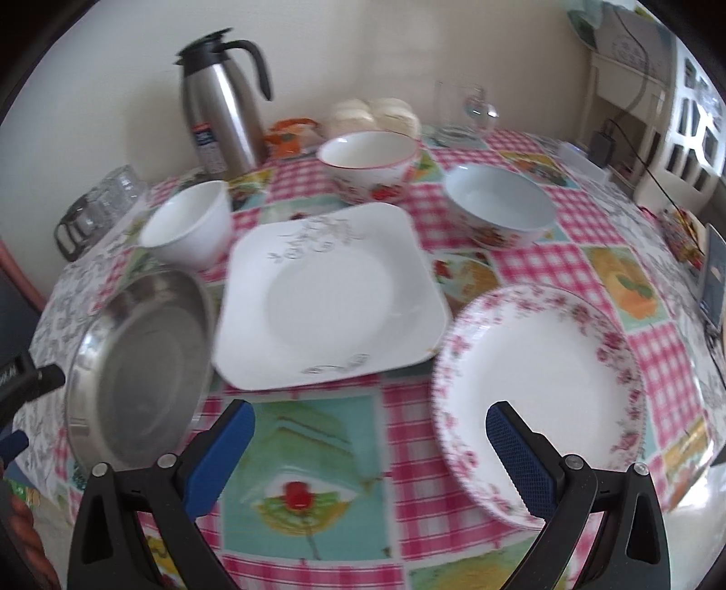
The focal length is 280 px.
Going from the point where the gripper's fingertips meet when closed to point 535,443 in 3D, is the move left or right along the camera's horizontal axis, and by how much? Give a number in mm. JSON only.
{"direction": "right", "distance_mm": 52}

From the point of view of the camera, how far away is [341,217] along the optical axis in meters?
0.256

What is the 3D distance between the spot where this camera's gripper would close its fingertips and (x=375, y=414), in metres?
0.058

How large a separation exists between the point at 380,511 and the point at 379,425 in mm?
58

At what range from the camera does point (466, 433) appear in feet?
0.520

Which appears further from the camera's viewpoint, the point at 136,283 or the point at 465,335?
the point at 136,283

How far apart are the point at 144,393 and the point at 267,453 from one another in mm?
148

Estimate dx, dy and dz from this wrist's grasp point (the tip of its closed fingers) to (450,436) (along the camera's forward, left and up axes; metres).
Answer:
(0.018, -0.047, -0.031)

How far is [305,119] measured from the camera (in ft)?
1.374

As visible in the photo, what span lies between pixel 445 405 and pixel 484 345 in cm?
6.0

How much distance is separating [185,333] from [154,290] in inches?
3.15

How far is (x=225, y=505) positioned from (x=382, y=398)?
14.0 centimetres

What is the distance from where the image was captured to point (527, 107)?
16.83 inches

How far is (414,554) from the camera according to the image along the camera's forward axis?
125 millimetres

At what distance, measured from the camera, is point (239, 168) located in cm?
38.6

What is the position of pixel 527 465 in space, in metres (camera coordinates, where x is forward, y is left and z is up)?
(0.068, -0.050, -0.046)

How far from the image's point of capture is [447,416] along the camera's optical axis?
6.10 inches

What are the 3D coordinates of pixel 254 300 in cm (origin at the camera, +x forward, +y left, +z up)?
(22.8, 9.8, 1.7)

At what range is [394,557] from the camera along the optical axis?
0.410 feet

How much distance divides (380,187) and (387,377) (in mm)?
189

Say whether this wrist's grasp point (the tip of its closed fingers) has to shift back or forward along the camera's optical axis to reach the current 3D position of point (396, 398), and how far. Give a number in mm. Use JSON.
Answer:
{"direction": "forward", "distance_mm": 56}

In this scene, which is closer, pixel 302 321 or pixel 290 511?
pixel 290 511

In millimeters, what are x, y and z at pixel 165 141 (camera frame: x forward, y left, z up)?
(417, 472, 415)

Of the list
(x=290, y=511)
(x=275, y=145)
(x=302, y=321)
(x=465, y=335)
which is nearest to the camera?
(x=290, y=511)

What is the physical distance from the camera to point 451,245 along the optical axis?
10.26 inches

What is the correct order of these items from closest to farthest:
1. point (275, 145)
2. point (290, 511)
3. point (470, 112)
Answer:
point (290, 511), point (470, 112), point (275, 145)
